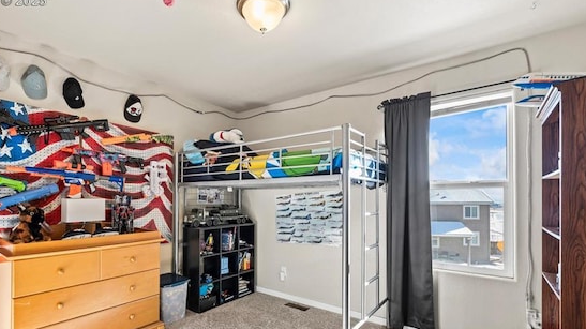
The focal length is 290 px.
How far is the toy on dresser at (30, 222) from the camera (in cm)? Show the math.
Opposite edges: (9, 233), (51, 233)
Real size ≈ 30.5 cm
Size in pixels = 51 − 9 = 42 px
Distance from the camera = focal length × real size / size in pixels = 290 × 30.5 / 42 = 210.6 cm
